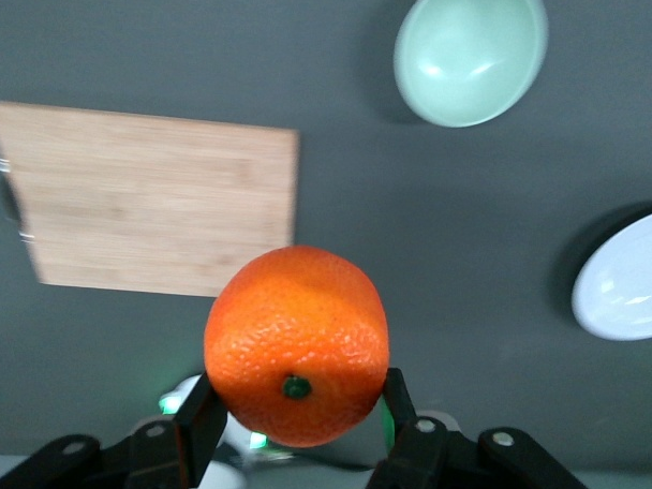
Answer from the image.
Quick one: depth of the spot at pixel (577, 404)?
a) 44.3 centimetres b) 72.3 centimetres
b
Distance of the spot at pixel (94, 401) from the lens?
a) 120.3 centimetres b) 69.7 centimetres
b
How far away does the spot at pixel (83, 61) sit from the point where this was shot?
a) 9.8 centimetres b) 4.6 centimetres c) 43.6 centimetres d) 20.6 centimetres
c
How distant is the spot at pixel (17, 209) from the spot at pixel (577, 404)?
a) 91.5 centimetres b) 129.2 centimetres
a
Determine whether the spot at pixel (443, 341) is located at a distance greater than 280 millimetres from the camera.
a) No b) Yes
b
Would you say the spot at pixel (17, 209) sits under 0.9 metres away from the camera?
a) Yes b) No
a
